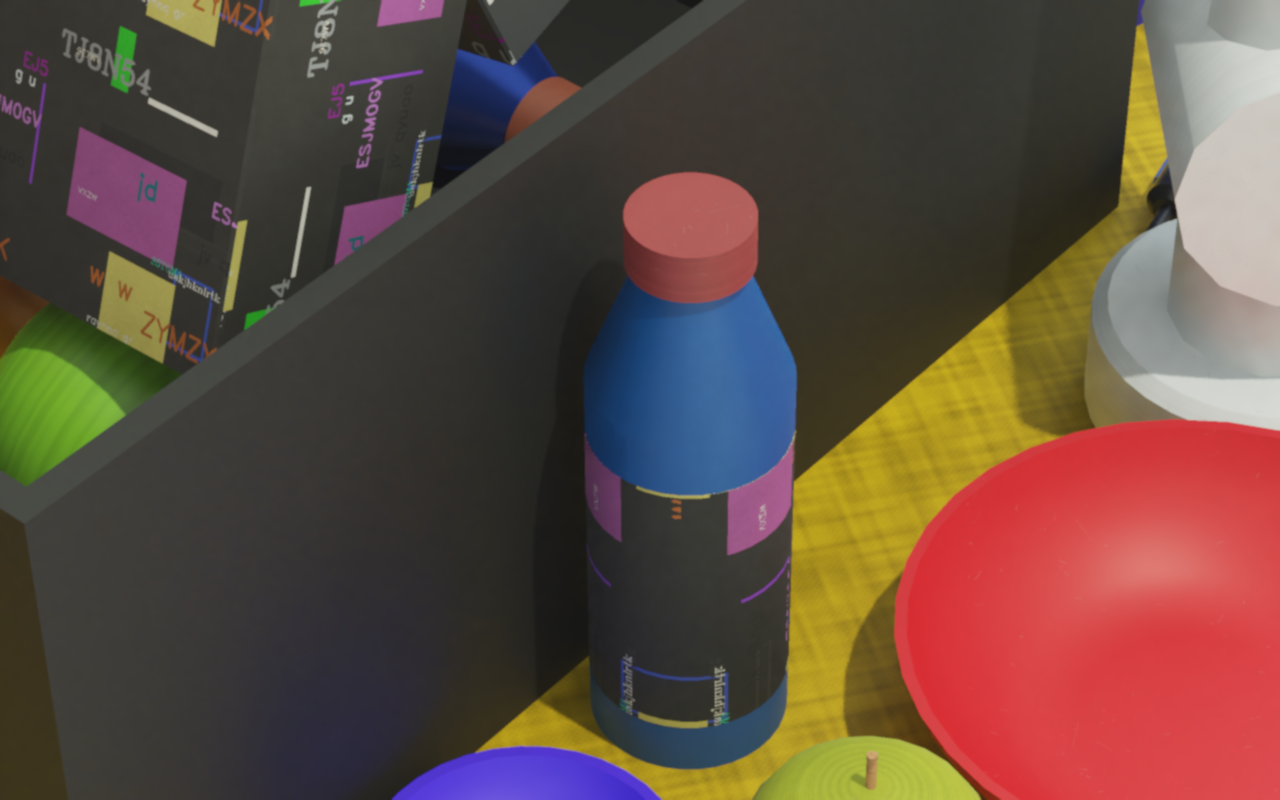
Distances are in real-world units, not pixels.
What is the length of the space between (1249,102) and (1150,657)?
5.64 inches

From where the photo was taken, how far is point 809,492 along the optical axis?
1.00 m

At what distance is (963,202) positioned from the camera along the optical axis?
3.306 ft

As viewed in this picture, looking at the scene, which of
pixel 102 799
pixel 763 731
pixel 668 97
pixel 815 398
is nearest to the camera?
pixel 102 799

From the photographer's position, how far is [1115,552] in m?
0.96

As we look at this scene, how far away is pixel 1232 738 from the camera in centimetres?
92.7

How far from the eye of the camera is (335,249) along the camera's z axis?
85.2cm

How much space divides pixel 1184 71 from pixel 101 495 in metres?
0.31

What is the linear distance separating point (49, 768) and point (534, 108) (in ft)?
1.04

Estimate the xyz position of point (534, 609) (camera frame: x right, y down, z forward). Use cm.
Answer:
(-2.6, 5.1, 92.2)

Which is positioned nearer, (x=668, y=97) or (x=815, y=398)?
(x=668, y=97)

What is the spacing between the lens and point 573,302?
0.87 meters

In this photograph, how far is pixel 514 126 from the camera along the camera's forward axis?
3.475 feet

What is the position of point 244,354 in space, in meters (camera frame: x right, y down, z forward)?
(-0.082, -0.009, 0.784)

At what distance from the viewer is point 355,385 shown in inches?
32.18

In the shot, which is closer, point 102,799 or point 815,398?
point 102,799

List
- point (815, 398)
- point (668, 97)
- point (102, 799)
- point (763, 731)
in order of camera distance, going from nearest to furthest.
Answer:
point (102, 799) → point (668, 97) → point (763, 731) → point (815, 398)

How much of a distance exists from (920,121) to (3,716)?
0.984 ft

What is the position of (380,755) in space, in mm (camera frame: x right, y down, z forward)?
(-61, 84, 895)

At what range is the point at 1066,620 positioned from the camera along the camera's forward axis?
3.131 feet

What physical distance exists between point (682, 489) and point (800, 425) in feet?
0.43

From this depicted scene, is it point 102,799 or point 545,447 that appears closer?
point 102,799

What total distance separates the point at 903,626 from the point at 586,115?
0.16m
